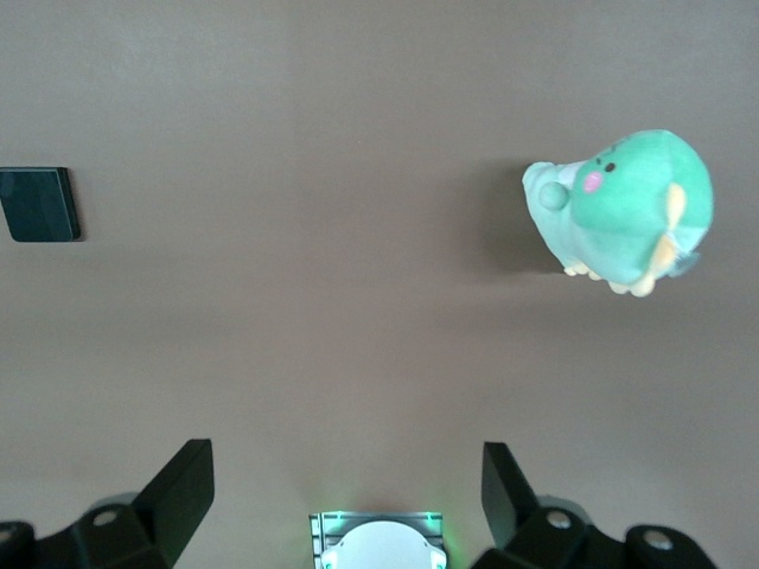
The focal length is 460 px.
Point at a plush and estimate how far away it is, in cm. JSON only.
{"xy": [623, 216], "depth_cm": 35.5}
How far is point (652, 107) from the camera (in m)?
0.486
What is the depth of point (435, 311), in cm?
56.8
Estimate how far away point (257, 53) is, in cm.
47.3
